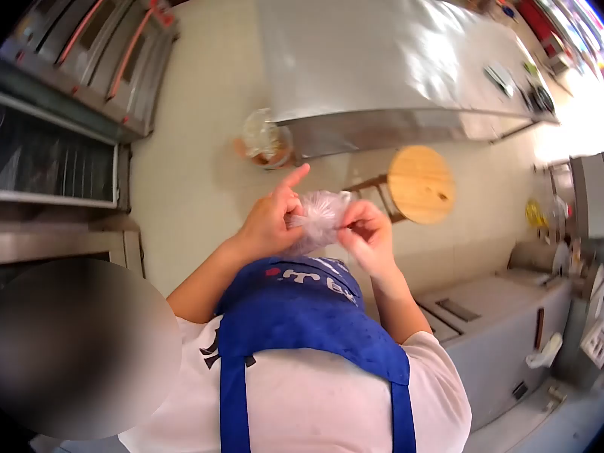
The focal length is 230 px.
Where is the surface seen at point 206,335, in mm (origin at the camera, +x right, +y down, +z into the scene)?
(-106, 121, 220)

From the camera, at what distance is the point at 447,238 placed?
117.1 cm

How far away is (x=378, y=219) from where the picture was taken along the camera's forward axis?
29.9 centimetres

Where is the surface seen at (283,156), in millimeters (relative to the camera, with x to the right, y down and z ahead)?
(-101, -369, 1175)

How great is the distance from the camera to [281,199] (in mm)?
305

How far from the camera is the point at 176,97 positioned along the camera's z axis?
6.068ft

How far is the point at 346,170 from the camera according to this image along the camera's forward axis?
1.365m

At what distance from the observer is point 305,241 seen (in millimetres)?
392

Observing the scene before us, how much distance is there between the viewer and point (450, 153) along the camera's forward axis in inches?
47.37

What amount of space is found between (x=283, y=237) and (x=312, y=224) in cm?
4.7

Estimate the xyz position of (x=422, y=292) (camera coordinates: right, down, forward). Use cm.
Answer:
(76.7, 42.3, 129.3)

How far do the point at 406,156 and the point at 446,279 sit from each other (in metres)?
0.944

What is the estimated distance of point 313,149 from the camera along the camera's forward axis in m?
1.211

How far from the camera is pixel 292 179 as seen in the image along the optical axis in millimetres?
303
